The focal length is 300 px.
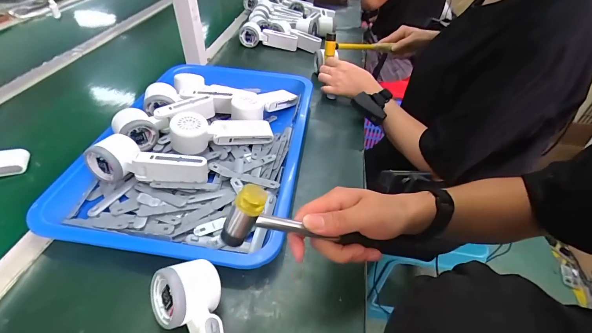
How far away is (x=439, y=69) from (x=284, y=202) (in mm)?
353

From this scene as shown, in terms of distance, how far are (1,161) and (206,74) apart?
0.40 m

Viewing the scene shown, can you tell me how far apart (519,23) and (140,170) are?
576 millimetres

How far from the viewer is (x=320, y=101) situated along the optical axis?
0.68 meters

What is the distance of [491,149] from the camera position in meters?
0.51

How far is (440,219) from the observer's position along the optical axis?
0.35m

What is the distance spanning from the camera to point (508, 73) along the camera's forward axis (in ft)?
1.41

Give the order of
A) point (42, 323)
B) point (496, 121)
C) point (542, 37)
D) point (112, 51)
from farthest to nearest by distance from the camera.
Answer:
point (112, 51) > point (496, 121) > point (542, 37) > point (42, 323)

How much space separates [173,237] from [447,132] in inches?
17.91

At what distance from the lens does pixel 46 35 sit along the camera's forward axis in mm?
1109

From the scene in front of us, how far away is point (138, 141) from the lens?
0.49 meters

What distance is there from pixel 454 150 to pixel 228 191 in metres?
0.39

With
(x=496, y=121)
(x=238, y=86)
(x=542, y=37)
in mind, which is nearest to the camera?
(x=542, y=37)

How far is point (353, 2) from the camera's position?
4.358 feet

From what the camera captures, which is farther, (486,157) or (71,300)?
(486,157)

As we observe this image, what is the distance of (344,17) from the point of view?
1119mm

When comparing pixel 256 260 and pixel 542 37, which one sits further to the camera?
pixel 542 37

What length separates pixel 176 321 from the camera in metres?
0.29

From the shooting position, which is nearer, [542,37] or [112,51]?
[542,37]

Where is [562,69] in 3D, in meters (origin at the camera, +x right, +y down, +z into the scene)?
(0.363, -0.132, 0.411)

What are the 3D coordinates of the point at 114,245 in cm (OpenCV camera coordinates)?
(-21.3, 9.2, 35.4)

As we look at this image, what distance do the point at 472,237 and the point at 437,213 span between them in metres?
0.10

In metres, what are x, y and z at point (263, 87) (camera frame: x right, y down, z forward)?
(-0.076, -0.183, 0.700)
